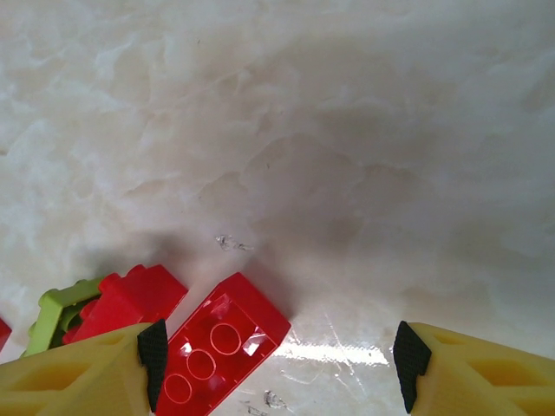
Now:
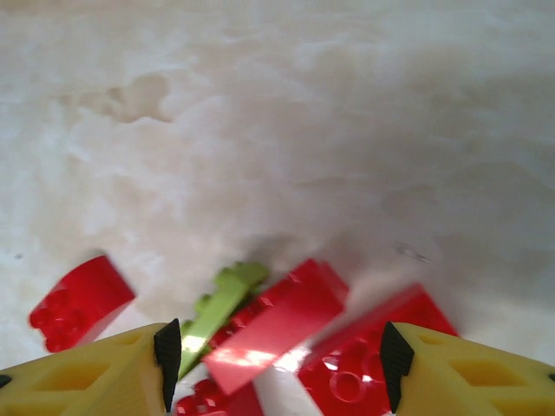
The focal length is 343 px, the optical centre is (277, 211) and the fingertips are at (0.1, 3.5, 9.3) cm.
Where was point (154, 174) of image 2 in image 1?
[4, 207]
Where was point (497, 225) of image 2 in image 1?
[303, 201]
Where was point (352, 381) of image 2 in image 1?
[181, 381]
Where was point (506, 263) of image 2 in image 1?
[319, 238]
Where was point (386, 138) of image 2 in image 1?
[189, 132]
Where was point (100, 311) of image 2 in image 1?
out of view
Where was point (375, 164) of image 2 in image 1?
[185, 160]
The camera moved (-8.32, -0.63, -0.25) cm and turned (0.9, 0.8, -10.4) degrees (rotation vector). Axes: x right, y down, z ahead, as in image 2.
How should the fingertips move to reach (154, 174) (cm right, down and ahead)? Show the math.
In image 1: (4, 207)
Lens distortion: small
With the camera's turn undone = (4, 207) rotated by (-0.9, -0.8, 10.4) degrees = (1, 162)
Disparity in x = 1 - 154 = -153 px
Pixels from centre = 1 - 277 = -276 px
Depth = (focal length * move right - pixels from centre * move ahead) / disparity = (343 * (-8.32) - (-276) * (-0.25)) / (-153) = (-2853.76 - 69) / (-153) = -2922.76 / (-153) = 19.1 cm
Right of the camera = (x - centre x) * depth / focal length = (154 - 277) * 19.1 / 343 = -6.8 cm
Down from the camera = (y - centre y) * depth / focal length = (174 - 211) * 19.1 / 343 = -2.1 cm
Offset = (right, down, depth) - fingertips = (-6.8, -2.1, 19.1) - (0.1, 3.5, 9.3) = (-6.9, -5.6, 9.8) cm
Between the fingers? no
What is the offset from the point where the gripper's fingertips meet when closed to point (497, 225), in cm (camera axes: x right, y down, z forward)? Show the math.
In image 1: (303, 201)
Lens distortion: small
With the camera's turn undone = (303, 201) rotated by (-0.9, -0.8, 10.4) degrees = (299, 211)
Disparity in x = 299 - 497 = -198 px
Pixels from centre = 299 - 277 = 22 px
Depth = (focal length * move right - pixels from centre * move ahead) / disparity = (343 * (-8.32) - 22 * (-0.25)) / (-198) = (-2853.76 - (-5.5)) / (-198) = -2848.26 / (-198) = 14.4 cm
Right of the camera = (x - centre x) * depth / focal length = (497 - 277) * 14.4 / 343 = 9.2 cm
Down from the camera = (y - centre y) * depth / focal length = (225 - 211) * 14.4 / 343 = 0.6 cm
Offset = (right, down, depth) - fingertips = (9.2, 0.6, 14.4) - (0.1, 3.5, 9.3) = (9.1, -2.9, 5.1) cm
Between the fingers? no
